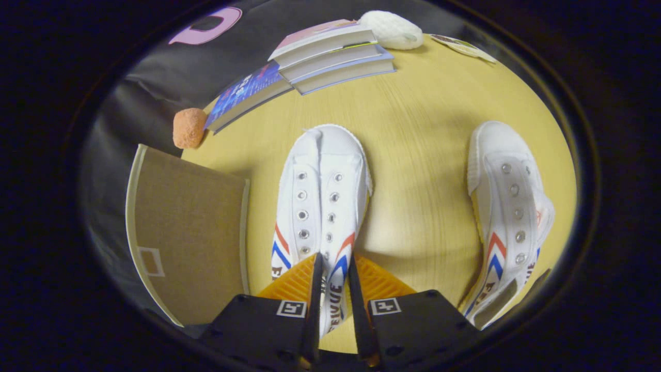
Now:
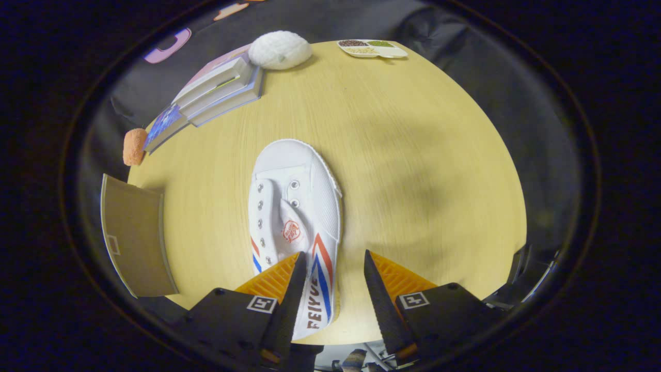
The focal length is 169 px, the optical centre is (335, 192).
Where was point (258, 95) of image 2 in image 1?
[393, 67]
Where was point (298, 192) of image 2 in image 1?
moved
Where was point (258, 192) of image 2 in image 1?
moved
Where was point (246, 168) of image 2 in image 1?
[428, 146]
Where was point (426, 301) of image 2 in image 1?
on the gripper
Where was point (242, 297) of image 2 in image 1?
on the gripper
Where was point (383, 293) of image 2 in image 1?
on the gripper
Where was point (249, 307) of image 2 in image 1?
on the gripper
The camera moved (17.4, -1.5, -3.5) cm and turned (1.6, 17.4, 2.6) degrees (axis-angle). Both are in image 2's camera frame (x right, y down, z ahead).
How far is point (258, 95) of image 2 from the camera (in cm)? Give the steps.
In image 1: (393, 67)
Lens distortion: too large to triangulate
Depth ≈ 24.8 cm
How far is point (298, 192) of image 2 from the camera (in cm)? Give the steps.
In image 1: it moved, so can't triangulate
Depth ≈ 16.4 cm
